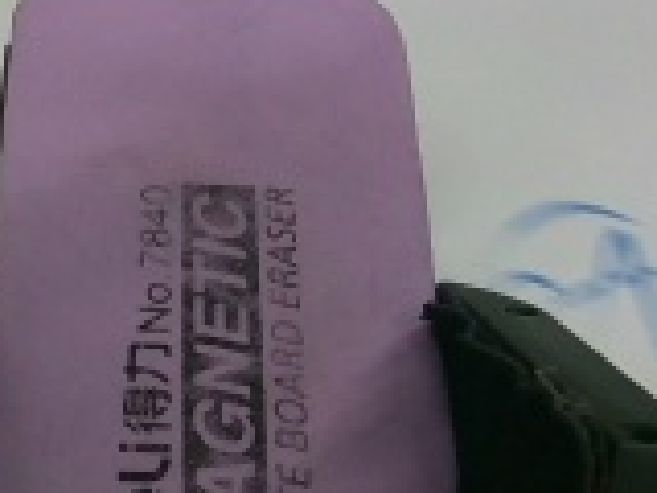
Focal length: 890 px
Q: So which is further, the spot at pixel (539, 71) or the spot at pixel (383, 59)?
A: the spot at pixel (539, 71)
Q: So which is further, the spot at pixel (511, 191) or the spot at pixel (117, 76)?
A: the spot at pixel (511, 191)
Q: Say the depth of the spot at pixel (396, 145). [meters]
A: 0.103 m or so.
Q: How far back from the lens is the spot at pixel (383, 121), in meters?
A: It's 0.105 m away.
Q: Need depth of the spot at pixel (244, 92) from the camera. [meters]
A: The spot at pixel (244, 92) sits about 0.101 m away.
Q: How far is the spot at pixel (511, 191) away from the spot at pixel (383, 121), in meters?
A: Best guess: 0.052 m.
